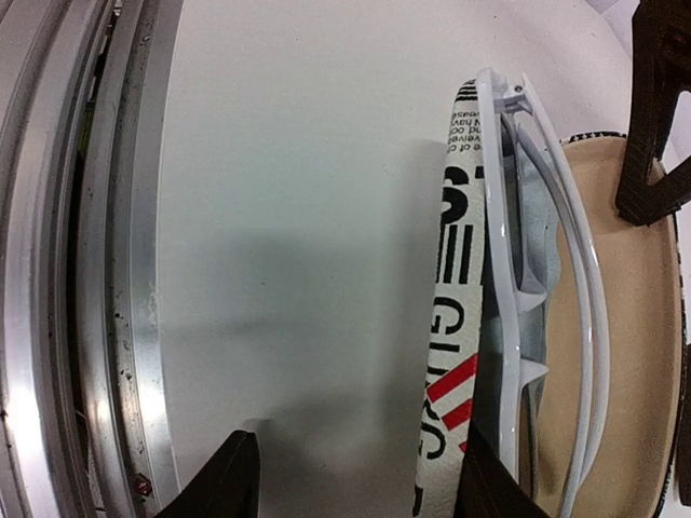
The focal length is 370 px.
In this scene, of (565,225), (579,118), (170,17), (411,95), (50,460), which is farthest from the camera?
(579,118)

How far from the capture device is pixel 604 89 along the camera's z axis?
12.10 inches

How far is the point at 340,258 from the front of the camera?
0.410 feet

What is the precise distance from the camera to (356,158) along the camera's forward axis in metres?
0.139

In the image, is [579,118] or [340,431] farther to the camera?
[579,118]

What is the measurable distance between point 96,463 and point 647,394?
18.2 centimetres

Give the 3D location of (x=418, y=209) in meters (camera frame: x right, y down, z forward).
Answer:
(0.032, -0.020, 0.144)

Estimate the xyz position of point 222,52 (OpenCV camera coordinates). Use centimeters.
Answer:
(-4.6, -8.4, 12.9)

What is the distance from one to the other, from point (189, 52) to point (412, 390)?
15.3 centimetres

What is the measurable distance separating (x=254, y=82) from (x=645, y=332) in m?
0.174

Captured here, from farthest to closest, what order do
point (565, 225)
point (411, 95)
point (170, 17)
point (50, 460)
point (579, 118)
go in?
1. point (579, 118)
2. point (411, 95)
3. point (170, 17)
4. point (565, 225)
5. point (50, 460)

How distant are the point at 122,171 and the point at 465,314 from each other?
0.367ft

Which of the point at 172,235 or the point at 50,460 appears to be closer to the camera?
the point at 50,460

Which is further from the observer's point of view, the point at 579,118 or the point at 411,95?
the point at 579,118

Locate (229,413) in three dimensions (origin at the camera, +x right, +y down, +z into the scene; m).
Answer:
(-0.031, 0.045, 0.098)

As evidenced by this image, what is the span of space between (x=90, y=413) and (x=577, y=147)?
0.648 feet

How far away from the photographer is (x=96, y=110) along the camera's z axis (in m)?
0.108

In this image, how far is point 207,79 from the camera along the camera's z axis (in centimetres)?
12.3

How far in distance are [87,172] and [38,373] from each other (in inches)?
2.64

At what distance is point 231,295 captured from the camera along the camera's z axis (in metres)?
0.108

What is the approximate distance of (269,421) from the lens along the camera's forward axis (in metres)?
0.102

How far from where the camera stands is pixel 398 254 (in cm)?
13.5

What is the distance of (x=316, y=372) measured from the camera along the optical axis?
4.40 inches
